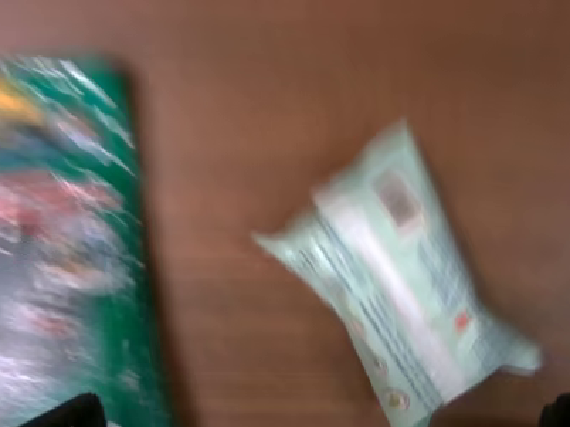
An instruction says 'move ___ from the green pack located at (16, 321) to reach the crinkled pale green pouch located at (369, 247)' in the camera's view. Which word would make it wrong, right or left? Left.
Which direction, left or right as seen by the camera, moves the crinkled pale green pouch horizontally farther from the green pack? Right.
